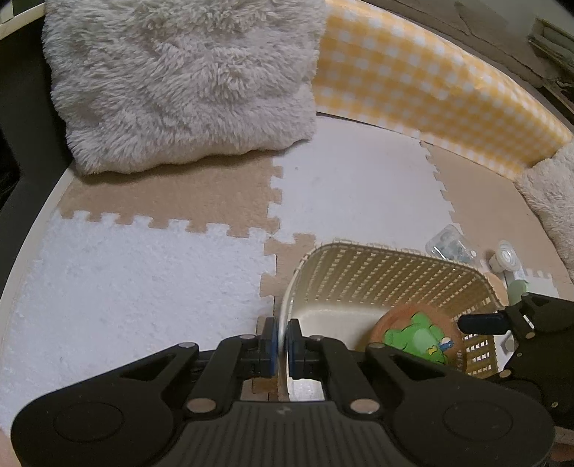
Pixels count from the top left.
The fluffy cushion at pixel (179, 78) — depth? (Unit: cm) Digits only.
24.4
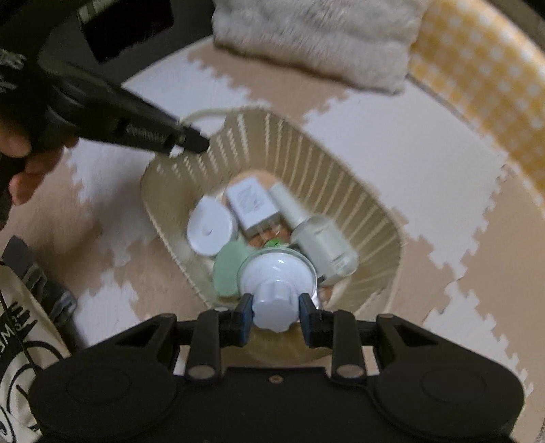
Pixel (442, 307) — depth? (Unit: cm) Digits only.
23.7
